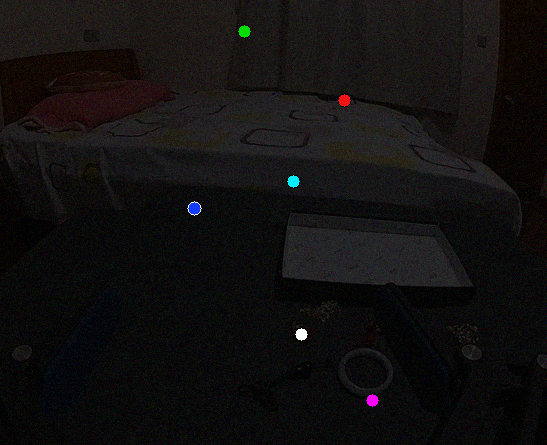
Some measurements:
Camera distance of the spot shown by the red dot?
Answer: 195.4 cm.
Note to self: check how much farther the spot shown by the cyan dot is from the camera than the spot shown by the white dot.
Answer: 43.2 cm.
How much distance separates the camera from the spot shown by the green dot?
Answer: 182.2 cm.
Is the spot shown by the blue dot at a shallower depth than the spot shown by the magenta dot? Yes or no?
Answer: No.
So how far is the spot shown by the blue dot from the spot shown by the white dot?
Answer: 41.1 cm.
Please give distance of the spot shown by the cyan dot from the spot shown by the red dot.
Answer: 142.1 cm.
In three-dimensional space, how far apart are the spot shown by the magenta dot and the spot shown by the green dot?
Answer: 217.4 cm.
